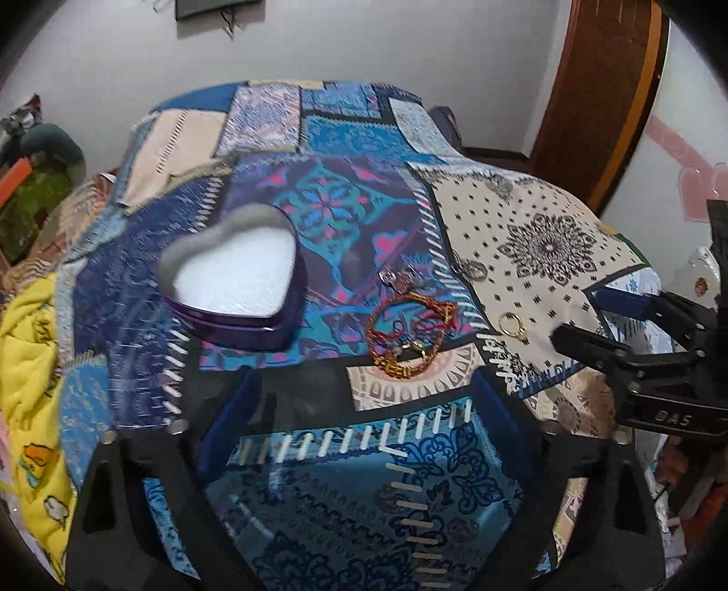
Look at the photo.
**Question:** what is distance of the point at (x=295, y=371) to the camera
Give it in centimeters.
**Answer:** 14.8 centimeters

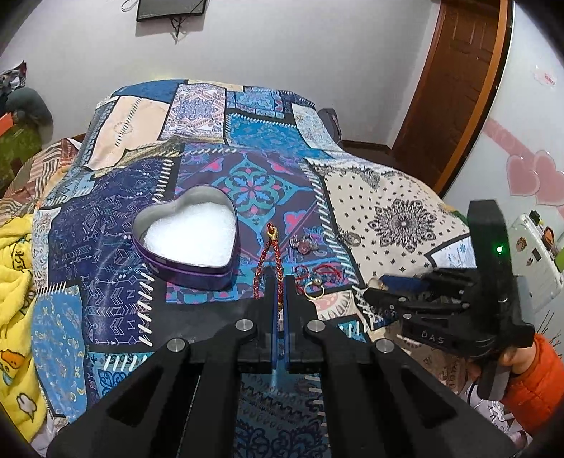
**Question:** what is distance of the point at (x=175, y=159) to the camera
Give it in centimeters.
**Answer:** 27.6 centimeters

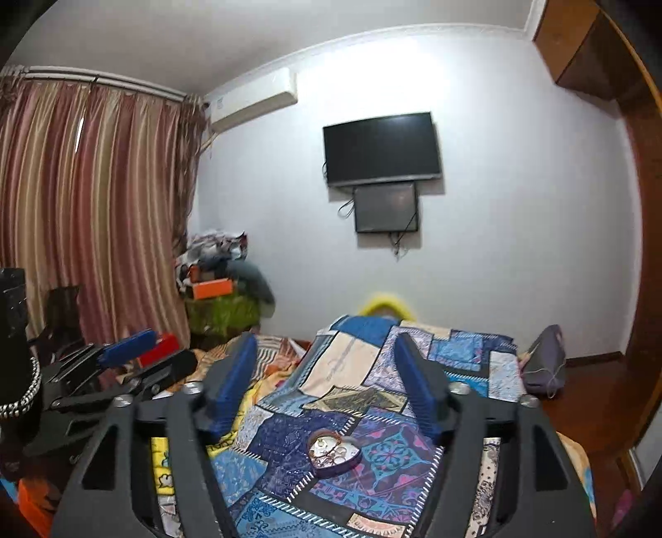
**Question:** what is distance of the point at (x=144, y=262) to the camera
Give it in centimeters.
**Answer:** 159.5 centimeters

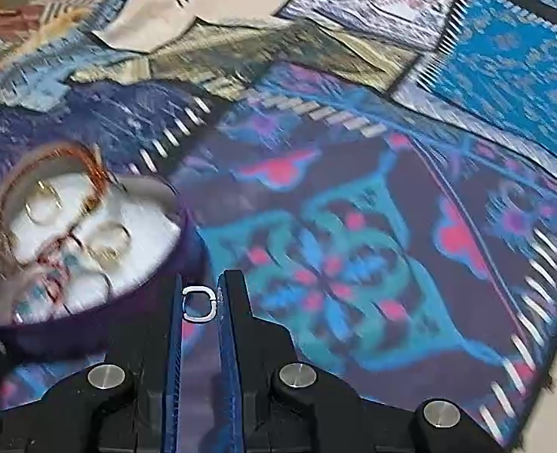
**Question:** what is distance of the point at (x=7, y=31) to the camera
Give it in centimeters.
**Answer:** 76.0 centimeters

